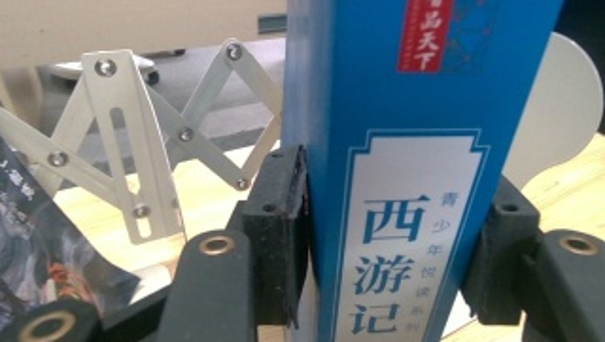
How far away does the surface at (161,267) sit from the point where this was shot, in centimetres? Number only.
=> 29.7
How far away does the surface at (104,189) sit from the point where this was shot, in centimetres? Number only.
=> 25.8
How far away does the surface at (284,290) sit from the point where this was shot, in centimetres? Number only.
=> 7.8
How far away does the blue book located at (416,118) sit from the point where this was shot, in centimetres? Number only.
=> 5.9
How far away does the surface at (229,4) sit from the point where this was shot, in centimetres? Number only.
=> 136.4
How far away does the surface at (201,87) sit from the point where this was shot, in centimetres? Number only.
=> 24.8
